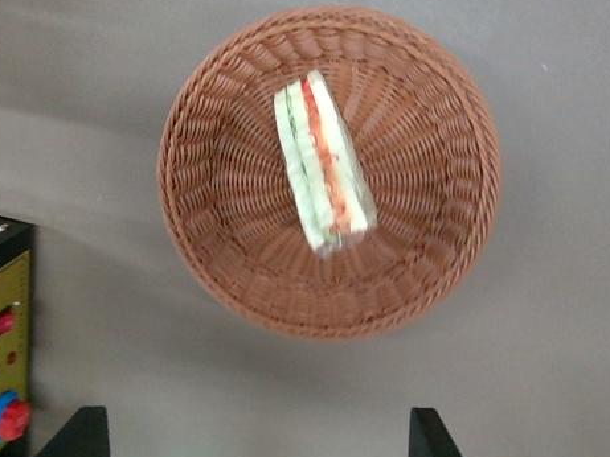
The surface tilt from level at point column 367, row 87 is 7 deg.
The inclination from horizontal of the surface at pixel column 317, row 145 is 41 deg.
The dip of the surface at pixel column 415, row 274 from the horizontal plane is 58 deg.
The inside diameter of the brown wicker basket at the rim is 10.8 inches.
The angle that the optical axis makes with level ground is 71 deg.
